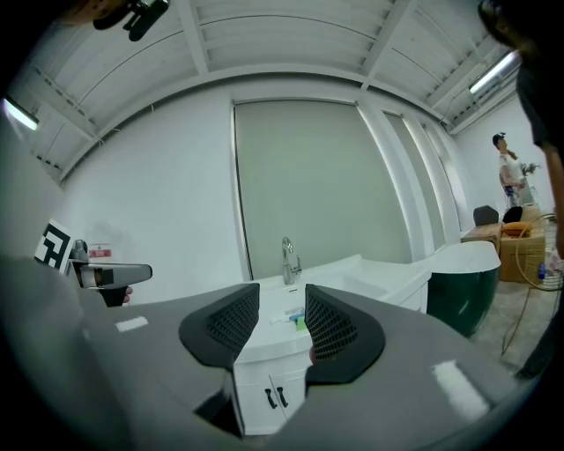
[request] What depth would a depth sensor at the camera report for the spot at pixel column 359, row 133 in centimeters?
[reply] Approx. 111.0cm.
[request] Give me the depth of the spot at pixel column 309, row 183. Measure in centimeters.
[reply] Approx. 96.9cm.
[request] Depth reading at the spot at pixel column 240, row 260 in centimeters?
[reply] Approx. 72.4cm.
[request] Distance of the spot at pixel column 364, row 199 from the lens in centimeters?
[reply] Approx. 101.1cm.
